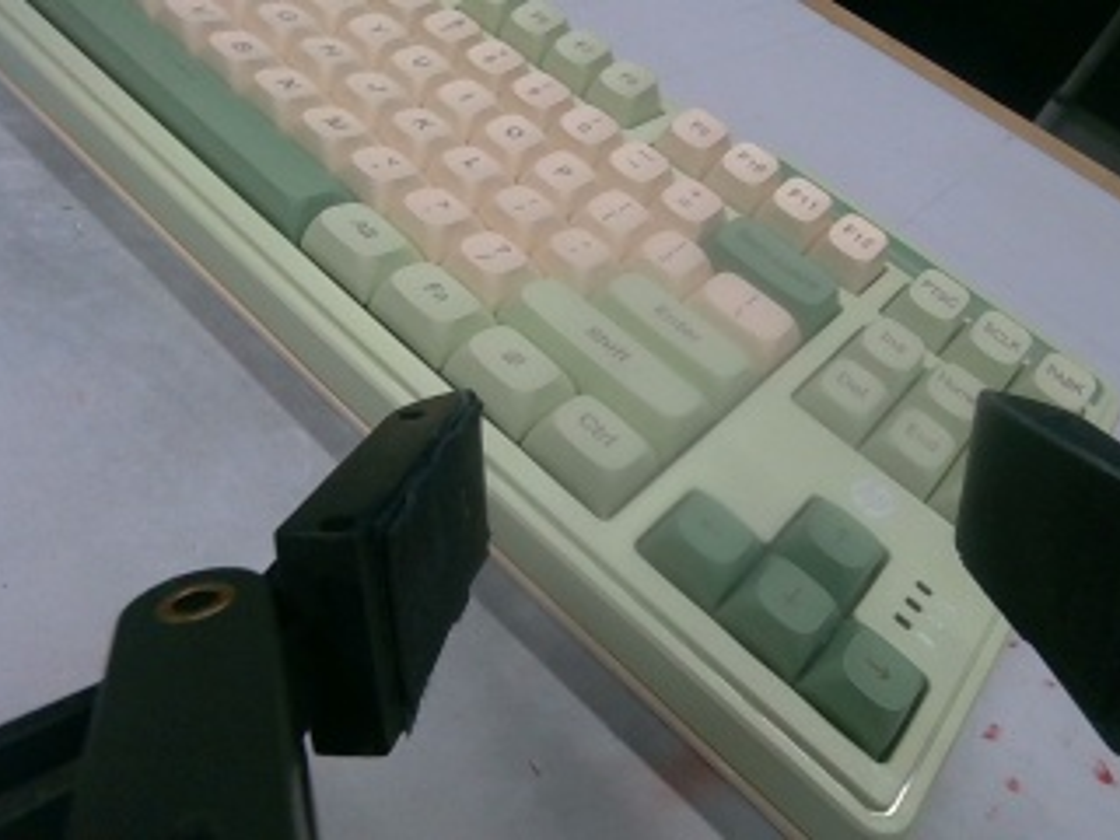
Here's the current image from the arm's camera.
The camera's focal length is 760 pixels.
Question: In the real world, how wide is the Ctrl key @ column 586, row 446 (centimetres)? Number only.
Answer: 2.2

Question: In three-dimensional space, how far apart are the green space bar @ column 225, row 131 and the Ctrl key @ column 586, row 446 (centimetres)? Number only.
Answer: 11.6

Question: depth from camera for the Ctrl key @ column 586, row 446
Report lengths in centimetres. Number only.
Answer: 14.6

